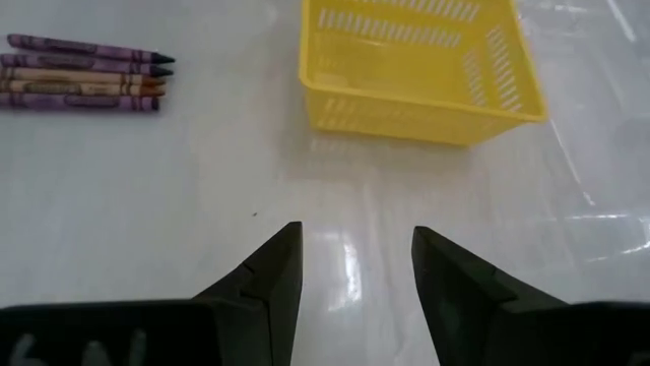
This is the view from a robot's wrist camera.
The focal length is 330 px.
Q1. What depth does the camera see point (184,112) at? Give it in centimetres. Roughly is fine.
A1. Approx. 21 cm

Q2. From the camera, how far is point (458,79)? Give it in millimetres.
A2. Approx. 272 mm

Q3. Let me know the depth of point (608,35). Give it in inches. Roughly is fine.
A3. Approx. 14 in

